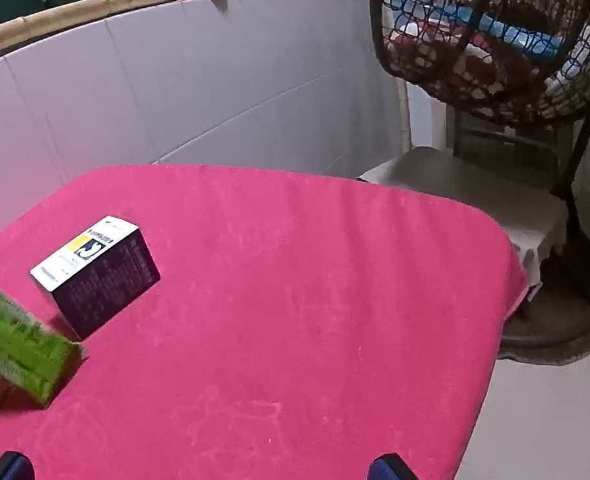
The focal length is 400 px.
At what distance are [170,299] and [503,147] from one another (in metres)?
1.694

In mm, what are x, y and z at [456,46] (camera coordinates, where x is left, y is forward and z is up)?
(-363, 749, 430)

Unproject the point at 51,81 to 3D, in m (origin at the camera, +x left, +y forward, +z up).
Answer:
(0.351, 0.513, 0.273)

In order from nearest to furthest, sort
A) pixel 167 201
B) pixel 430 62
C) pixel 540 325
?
pixel 167 201, pixel 430 62, pixel 540 325

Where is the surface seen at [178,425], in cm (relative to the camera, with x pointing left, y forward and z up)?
(6.1, 19.0, -9.8)

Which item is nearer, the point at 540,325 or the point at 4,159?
the point at 4,159

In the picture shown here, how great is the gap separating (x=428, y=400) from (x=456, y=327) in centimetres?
5.5

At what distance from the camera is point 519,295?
269mm

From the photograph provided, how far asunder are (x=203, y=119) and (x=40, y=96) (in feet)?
1.181

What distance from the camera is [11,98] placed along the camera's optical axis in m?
0.460

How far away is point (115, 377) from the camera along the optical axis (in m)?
0.222

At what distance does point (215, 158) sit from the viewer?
855mm

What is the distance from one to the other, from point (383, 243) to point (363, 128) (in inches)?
51.70

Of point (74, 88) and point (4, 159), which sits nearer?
point (4, 159)

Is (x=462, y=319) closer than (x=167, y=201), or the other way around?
(x=462, y=319)

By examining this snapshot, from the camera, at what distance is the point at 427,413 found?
18.0 cm

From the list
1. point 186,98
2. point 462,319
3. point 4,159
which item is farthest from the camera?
point 186,98

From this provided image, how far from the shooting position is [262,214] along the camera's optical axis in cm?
35.6

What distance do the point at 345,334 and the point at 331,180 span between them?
198 millimetres

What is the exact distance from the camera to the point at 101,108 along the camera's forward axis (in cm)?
59.9

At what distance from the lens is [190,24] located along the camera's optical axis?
739 millimetres

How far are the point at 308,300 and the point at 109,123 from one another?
0.538m

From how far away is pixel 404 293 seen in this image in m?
0.252
